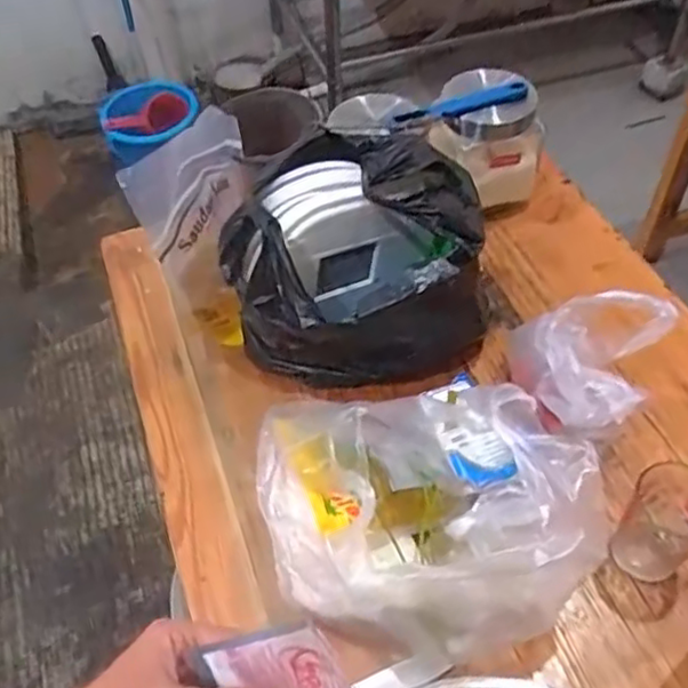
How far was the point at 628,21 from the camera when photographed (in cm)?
215.0

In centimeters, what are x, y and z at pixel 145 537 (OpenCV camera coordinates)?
(-39.3, 38.4, 145.0)

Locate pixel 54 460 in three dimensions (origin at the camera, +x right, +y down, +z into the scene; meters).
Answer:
(-0.669, 0.268, 1.689)

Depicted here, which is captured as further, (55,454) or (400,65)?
(400,65)

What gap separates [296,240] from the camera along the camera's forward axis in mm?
634

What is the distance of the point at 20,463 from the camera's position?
5.557 feet

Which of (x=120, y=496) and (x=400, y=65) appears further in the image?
(x=400, y=65)

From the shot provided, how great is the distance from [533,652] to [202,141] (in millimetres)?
514

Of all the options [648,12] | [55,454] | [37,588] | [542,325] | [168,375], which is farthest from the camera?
[648,12]

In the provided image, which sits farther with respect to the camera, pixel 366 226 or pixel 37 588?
pixel 37 588

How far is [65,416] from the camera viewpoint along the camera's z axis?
174.7cm

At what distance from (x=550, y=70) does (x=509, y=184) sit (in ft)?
5.296

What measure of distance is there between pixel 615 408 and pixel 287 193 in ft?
1.119

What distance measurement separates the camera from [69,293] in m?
2.020

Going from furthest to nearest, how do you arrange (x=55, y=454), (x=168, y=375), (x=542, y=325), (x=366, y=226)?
1. (x=55, y=454)
2. (x=168, y=375)
3. (x=366, y=226)
4. (x=542, y=325)

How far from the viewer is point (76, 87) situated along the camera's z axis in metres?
2.396

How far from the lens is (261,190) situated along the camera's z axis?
27.20 inches

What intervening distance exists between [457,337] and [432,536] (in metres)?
0.211

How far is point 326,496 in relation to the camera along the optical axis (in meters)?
0.548

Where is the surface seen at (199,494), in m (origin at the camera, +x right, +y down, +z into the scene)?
(-0.137, 0.143, 0.695)

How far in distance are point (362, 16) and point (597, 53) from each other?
0.725 meters

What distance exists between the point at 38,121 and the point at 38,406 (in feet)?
4.106

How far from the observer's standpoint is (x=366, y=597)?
492mm
